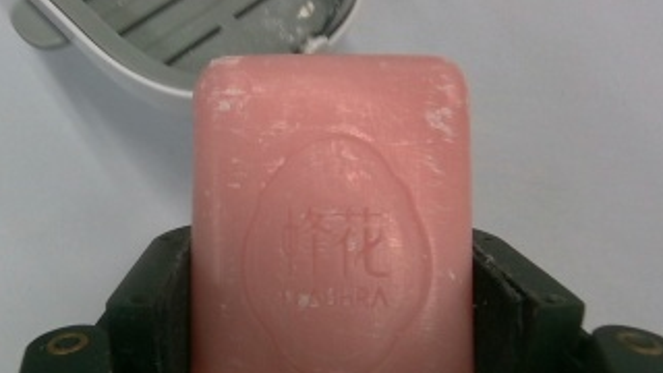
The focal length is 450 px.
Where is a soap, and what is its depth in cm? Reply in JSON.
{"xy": [332, 371], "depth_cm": 8.0}
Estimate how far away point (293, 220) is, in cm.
8.0
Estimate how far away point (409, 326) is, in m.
0.079
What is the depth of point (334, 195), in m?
0.079
